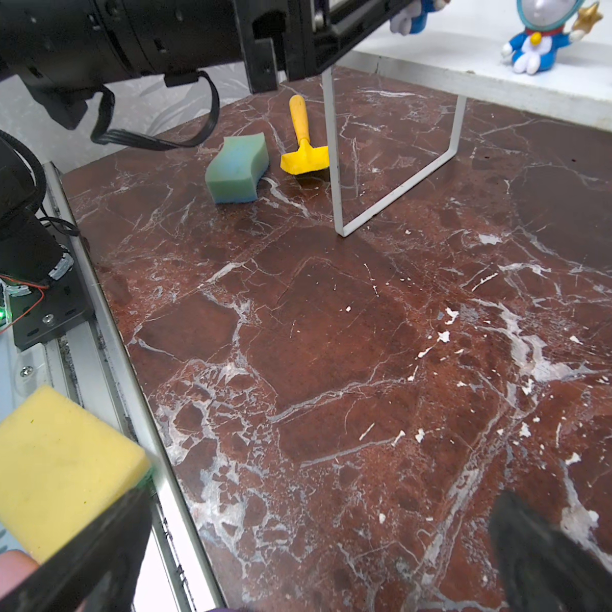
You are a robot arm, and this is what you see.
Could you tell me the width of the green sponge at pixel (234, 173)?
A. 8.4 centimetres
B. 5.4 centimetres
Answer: A.
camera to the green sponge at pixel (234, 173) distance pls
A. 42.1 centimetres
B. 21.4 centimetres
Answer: A.
